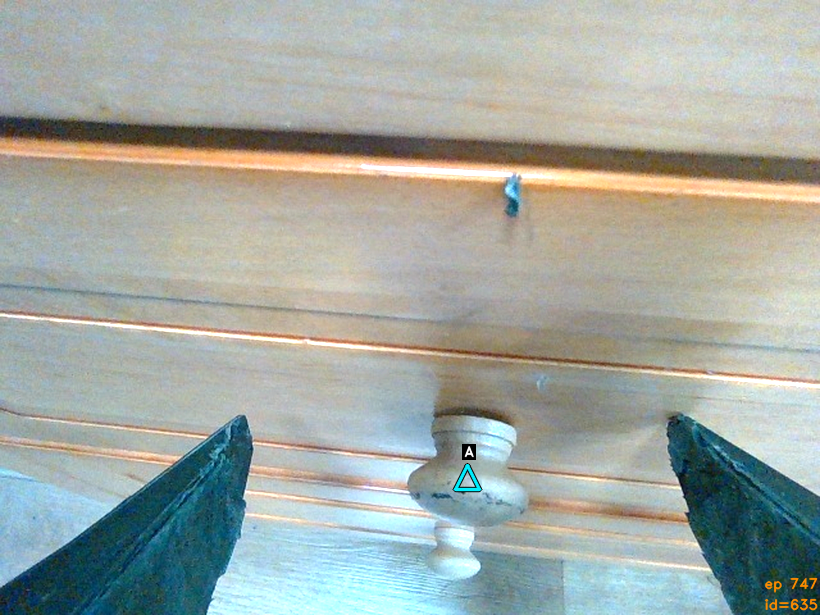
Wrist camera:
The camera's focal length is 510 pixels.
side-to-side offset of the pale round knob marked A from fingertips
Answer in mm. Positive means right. +3
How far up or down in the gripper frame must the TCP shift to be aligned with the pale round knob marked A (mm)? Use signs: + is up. -4
